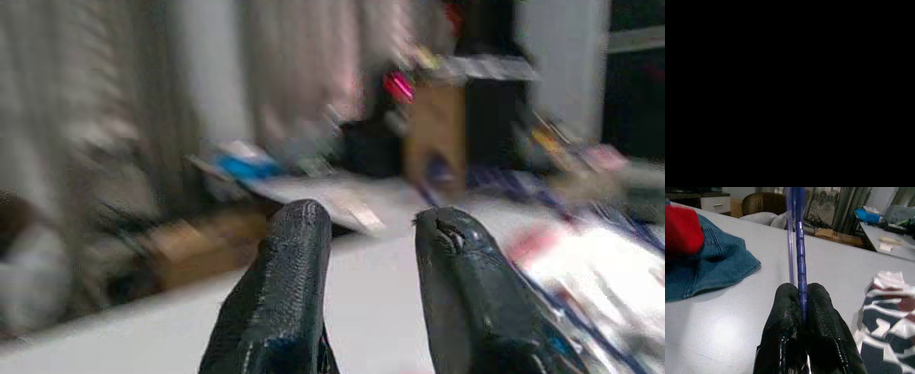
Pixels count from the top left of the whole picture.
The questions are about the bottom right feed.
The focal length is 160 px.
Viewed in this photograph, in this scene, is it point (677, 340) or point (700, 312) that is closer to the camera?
point (677, 340)

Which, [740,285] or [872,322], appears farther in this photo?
[740,285]

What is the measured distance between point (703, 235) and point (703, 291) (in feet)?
0.493

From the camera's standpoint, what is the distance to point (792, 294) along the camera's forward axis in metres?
0.080

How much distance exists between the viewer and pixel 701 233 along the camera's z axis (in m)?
0.371

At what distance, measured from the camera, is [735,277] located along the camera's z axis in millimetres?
344

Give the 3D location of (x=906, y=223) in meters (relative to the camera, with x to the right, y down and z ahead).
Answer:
(0.901, -0.430, 1.232)

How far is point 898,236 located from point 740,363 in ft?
4.262

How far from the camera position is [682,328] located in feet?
0.748

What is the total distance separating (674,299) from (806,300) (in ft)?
0.923

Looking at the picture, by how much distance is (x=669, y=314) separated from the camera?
245 millimetres

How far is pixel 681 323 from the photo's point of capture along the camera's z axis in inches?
9.23

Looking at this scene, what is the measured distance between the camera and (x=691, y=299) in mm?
279

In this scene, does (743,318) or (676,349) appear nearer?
(676,349)

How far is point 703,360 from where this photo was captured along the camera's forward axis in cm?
19.6

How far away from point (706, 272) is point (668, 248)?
83mm

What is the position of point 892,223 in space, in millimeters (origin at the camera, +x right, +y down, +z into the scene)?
(835, -456, 1302)
